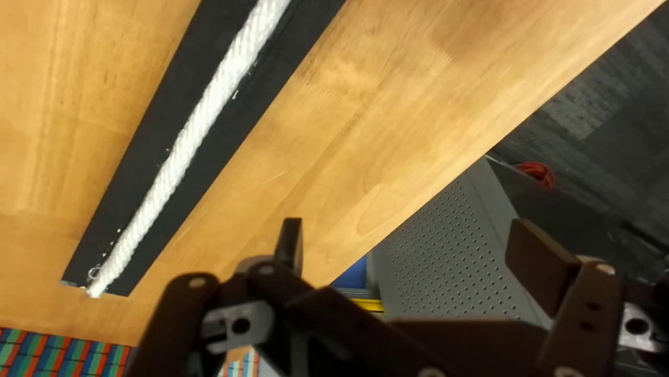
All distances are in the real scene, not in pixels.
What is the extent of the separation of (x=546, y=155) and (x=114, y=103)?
1.435 metres

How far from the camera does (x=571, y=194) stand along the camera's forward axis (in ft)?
5.116

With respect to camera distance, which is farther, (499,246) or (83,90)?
(499,246)

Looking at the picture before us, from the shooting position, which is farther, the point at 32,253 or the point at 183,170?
the point at 32,253

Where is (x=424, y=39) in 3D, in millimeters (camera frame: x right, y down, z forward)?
(71, -122, 307)

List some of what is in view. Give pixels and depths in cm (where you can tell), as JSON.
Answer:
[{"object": "rope", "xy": [194, 131]}, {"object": "bar", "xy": [240, 115], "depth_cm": 27.5}]

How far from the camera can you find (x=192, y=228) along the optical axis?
444 mm

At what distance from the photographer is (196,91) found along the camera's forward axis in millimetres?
258

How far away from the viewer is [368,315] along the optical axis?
0.087 meters

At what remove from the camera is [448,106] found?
35.7 cm

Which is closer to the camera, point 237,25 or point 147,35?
point 237,25

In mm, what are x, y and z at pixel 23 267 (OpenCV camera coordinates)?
(-380, 93, 466)

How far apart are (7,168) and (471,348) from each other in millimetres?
438

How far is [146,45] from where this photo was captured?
0.950ft

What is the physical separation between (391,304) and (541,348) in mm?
1186

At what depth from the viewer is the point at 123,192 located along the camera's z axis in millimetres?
316

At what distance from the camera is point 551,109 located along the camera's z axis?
4.090 ft

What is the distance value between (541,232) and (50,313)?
64.8 cm
